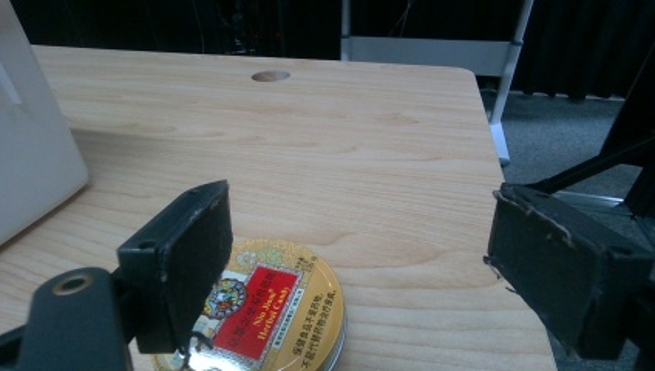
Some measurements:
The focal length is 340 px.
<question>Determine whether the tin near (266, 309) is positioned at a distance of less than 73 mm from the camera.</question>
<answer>No</answer>
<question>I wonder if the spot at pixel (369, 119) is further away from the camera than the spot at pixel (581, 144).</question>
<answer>No</answer>
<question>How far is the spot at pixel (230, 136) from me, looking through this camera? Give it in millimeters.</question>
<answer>289 mm</answer>
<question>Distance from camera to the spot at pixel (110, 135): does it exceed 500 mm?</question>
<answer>No</answer>
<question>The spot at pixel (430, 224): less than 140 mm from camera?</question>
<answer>No</answer>
